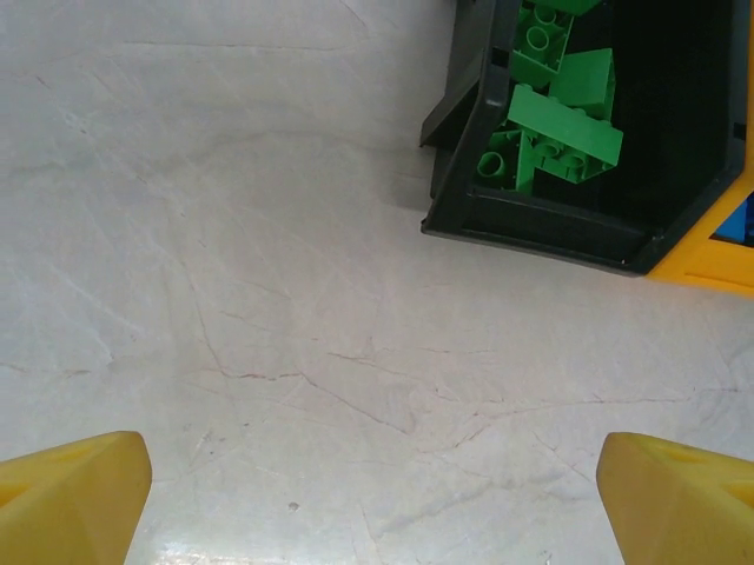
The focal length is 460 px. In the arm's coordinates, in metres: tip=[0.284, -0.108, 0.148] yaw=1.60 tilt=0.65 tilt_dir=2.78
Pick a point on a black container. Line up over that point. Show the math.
Black container: at (530, 231)
Where the gripper would land: (295, 396)
Gap right in the image ≈ 0.100 m
Gap up in the image ≈ 0.074 m
Image right, in the arm's axes = (cos(yaw), sin(yaw)) = (cos(1.60), sin(1.60)) = (-0.029, 1.000)
Image up, in the arm's axes = (-sin(yaw), cos(yaw)) = (-1.000, -0.029)
Move = gap right * image right + gap up * image up = 0.100 * (-0.029, 1.000) + 0.074 * (-1.000, -0.029) = (-0.077, 0.098) m
New position = tip + move = (0.284, -0.108) + (-0.077, 0.098) = (0.207, -0.010) m
Distance to move = sqrt((-0.077)^2 + 0.098^2) = 0.125 m
Lined up before moving (within 0.02 m)? 0.125 >= 0.02, so no
